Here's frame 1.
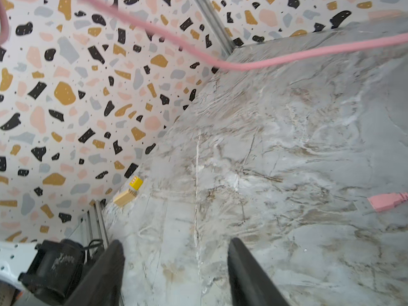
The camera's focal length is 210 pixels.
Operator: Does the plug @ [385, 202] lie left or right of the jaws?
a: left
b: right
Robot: b: right
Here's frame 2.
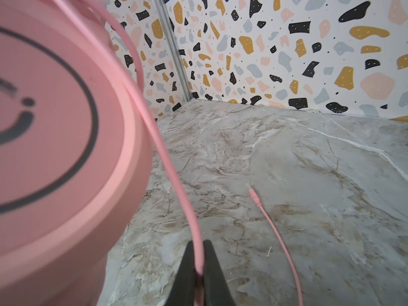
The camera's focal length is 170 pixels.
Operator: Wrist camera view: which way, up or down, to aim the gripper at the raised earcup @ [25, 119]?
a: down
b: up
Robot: b: up
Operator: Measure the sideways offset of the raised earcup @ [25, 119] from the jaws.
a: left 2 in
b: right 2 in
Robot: a: left 2 in
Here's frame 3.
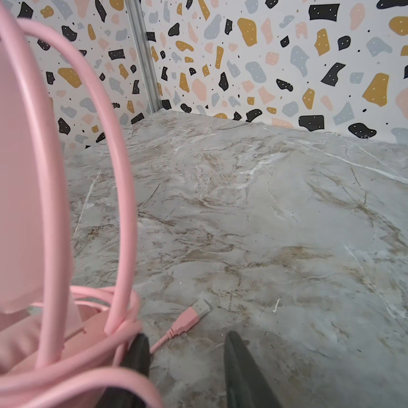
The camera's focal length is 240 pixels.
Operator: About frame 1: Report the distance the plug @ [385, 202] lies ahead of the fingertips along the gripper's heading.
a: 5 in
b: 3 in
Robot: a: 5 in
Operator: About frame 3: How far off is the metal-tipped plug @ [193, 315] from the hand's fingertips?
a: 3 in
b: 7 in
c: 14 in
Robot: b: 7 in
